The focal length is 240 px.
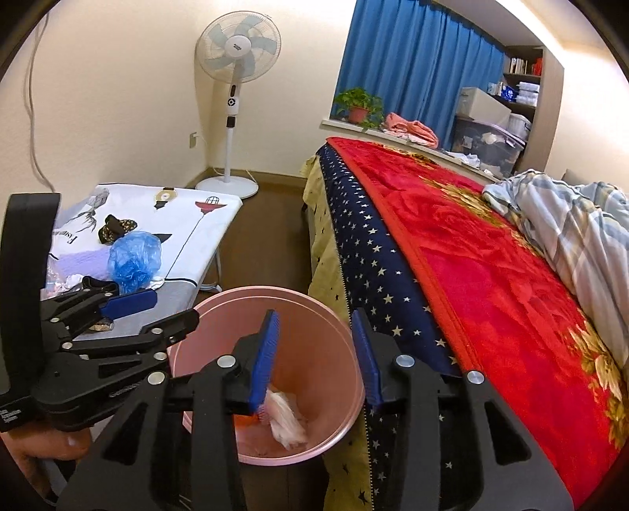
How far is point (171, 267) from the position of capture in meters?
0.34

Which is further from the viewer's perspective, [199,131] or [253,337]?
[199,131]

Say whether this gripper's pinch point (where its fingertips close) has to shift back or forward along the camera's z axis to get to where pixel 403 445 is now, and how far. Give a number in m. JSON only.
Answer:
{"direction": "back", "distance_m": 0.086}

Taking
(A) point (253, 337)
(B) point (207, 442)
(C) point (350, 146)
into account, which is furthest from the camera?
(C) point (350, 146)

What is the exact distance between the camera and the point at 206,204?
1.703 feet

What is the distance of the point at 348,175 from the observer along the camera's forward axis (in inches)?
21.14

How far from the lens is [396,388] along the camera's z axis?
0.07m

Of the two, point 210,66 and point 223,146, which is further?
point 223,146

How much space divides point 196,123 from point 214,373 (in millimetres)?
1509

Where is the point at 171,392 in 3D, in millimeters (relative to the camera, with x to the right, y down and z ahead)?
(-49, 46, 63)

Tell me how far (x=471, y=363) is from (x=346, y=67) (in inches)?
89.89

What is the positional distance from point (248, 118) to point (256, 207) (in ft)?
2.02

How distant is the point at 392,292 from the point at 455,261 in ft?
0.31

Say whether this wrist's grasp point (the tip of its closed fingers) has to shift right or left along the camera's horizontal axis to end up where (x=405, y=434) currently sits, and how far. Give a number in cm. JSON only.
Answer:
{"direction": "right", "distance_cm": 2.2}

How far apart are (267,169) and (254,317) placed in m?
1.41

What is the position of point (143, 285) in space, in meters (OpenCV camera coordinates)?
(-0.245, 0.040, 0.283)

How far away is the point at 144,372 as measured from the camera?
7.8 cm

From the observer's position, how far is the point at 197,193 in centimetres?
54.8

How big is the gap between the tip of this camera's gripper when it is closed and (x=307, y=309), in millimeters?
233

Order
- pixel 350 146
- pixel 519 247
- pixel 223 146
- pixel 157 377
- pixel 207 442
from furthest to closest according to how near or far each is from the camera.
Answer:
pixel 223 146 → pixel 350 146 → pixel 519 247 → pixel 157 377 → pixel 207 442

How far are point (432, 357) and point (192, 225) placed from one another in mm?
469

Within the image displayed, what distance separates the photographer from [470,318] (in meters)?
0.19

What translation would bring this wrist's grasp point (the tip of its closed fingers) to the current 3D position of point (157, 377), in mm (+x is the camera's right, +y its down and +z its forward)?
(-55, 5, -66)

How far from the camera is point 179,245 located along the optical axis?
0.39 metres

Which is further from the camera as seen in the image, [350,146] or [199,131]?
[199,131]

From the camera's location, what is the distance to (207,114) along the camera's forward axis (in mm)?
1239

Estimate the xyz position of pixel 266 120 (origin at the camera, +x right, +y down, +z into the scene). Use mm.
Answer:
(-306, -886, 1356)
